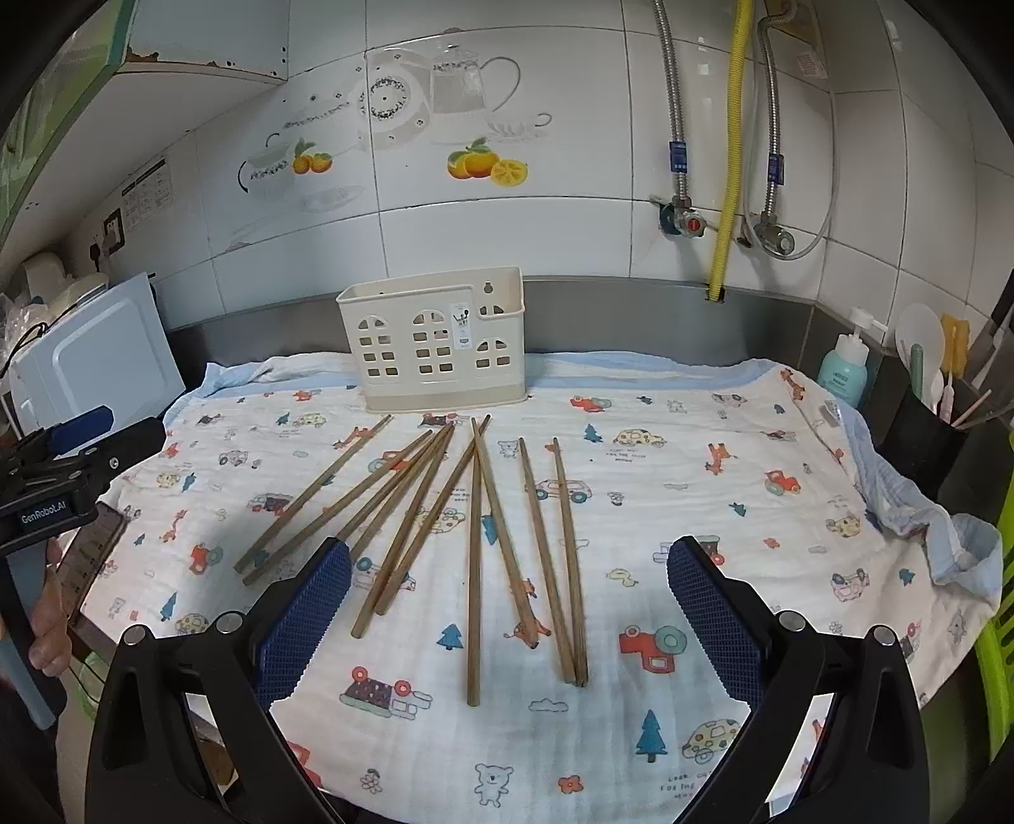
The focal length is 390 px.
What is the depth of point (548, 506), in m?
0.32
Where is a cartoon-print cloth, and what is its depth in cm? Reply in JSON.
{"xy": [741, 459], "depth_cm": 33.8}
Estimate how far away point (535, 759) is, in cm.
15.6
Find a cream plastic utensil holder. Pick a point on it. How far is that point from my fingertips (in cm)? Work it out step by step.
Where the fingertips would meet: pixel (508, 538), depth ~ 12.9 cm
Cream plastic utensil holder: pixel (438, 341), depth ~ 39.0 cm
Ahead = object depth - fingertip depth = 39.0 - 12.9 = 26.1 cm
Right of the fingertips ~ -7.0 cm
Down from the fingertips ~ -12.8 cm
Distance = sqrt(ahead**2 + right**2 + down**2) = sqrt(26.1**2 + (-7.0)**2 + (-12.8)**2) = 29.9 cm
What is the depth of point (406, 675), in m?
0.20
